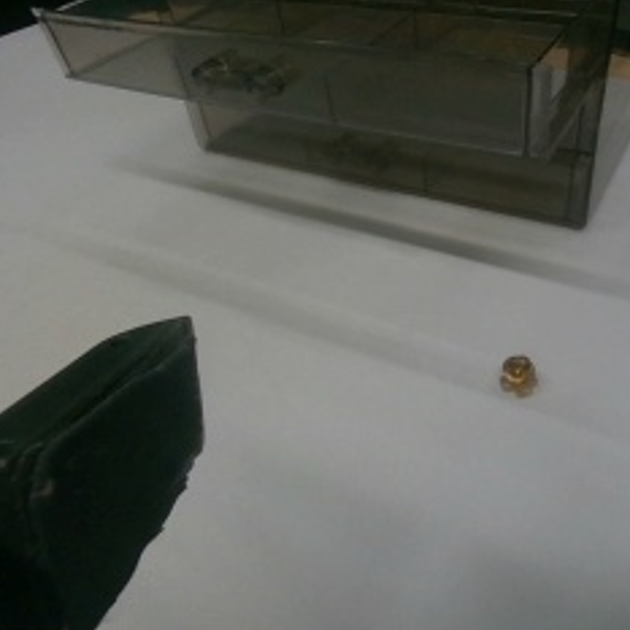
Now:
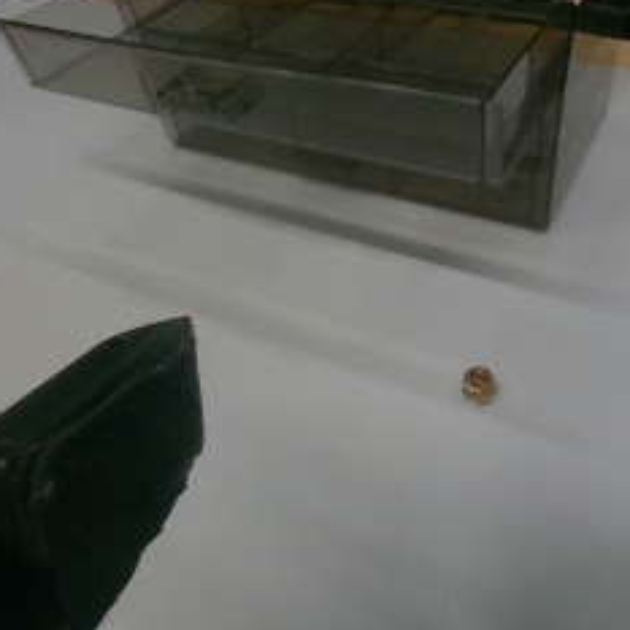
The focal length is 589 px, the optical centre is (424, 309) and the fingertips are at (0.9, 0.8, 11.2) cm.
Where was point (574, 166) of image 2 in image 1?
[610, 170]
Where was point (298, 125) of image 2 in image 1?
[335, 104]
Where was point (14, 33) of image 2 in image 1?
[57, 28]
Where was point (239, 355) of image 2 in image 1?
[265, 346]
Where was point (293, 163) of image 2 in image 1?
[323, 164]
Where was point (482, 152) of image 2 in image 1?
[527, 124]
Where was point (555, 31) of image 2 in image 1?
[597, 14]
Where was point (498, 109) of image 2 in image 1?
[547, 74]
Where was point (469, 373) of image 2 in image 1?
[508, 363]
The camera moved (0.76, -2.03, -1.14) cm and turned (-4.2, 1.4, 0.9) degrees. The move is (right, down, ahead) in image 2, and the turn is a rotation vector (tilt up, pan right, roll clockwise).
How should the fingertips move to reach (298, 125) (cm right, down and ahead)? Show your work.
Match in image 1: (335, 104)
Lens distortion: small
Corrected for the turn = (335, 104) rotated by (4.2, -1.4, -0.9) degrees = (314, 55)
Shift in y = 55 - 125 = -70 px
Pixels from centre = 55 - 309 = -254 px
Depth = (focal length * move down - pixels from centre * move ahead) / shift = (589 * (-2.03) - (-254) * (-1.14)) / (-70) = (-1195.67 - 289.56) / (-70) = -1485.23 / (-70) = 21.2 cm
Right of the camera = (x - centre x) * depth / focal length = (298 - 424) * 21.2 / 589 = -4.5 cm
Down from the camera = (y - centre y) * depth / focal length = (125 - 309) * 21.2 / 589 = -6.6 cm
Offset = (right, down, depth) - fingertips = (-4.5, -6.6, 21.2) - (0.9, 0.8, 11.2) = (-5.4, -7.4, 10.0) cm
Between the fingers? no
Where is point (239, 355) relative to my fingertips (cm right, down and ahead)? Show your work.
Match in image 1: (265, 346)
Lens distortion: small
Corrected for the turn = (265, 346) rotated by (4.2, -1.4, -0.9) degrees = (250, 305)
Shift in y = 305 - 355 = -50 px
Pixels from centre = 305 - 309 = -4 px
Depth = (focal length * move down - pixels from centre * move ahead) / shift = (589 * (-2.03) - (-4) * (-1.14)) / (-50) = (-1195.67 - 4.56) / (-50) = -1200.23 / (-50) = 24.0 cm
Right of the camera = (x - centre x) * depth / focal length = (239 - 424) * 24.0 / 589 = -7.5 cm
Down from the camera = (y - centre y) * depth / focal length = (355 - 309) * 24.0 / 589 = 1.9 cm
Offset = (right, down, depth) - fingertips = (-7.5, 1.9, 24.0) - (0.9, 0.8, 11.2) = (-8.4, 1.1, 12.8) cm
Between the fingers? no
